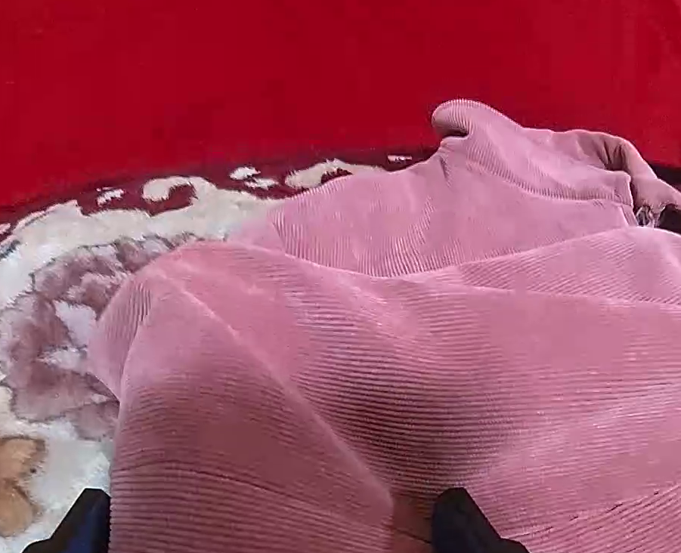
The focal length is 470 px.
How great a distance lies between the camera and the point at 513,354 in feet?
0.386

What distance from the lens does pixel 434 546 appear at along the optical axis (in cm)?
9.2

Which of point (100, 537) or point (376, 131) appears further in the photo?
point (376, 131)

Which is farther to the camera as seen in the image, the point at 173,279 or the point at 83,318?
the point at 83,318

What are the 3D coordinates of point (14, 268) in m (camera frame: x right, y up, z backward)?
(-0.198, 0.014, -0.236)

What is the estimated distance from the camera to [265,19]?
36.7cm

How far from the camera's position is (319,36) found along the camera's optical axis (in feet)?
1.208

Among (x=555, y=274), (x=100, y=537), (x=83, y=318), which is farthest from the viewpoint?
(x=83, y=318)

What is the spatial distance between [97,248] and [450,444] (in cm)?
22.7

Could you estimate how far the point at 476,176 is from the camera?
232 millimetres

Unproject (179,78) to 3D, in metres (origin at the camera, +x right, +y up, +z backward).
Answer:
(-0.132, 0.181, -0.367)

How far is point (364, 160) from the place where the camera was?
1.074 ft

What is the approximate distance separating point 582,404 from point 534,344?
0.070ft

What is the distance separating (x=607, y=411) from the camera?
11.0 cm

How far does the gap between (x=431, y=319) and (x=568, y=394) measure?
4.3cm

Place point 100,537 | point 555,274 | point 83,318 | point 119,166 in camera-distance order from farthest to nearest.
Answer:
point 119,166 > point 83,318 > point 555,274 > point 100,537

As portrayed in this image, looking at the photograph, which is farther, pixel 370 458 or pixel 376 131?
pixel 376 131

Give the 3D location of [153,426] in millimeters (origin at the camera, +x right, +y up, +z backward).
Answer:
(-44, -35, -99)

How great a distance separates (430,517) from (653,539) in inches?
2.39

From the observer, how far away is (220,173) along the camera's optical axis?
317 mm

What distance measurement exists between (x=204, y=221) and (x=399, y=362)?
183 mm

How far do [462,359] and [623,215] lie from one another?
0.147m

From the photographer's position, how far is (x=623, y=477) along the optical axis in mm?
96
